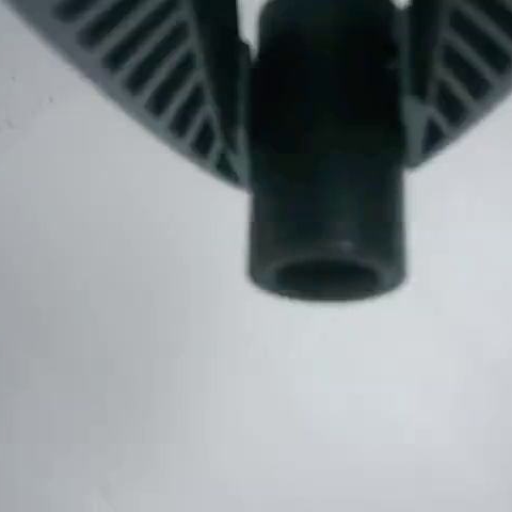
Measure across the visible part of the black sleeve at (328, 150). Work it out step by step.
Actual size ≈ 2.5 cm
Opposite edges: (251, 150), (404, 150)
Apparent size = 404 - 251 = 153 px
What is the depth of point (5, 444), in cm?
21.6
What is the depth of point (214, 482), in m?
0.227
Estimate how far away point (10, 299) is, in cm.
20.5
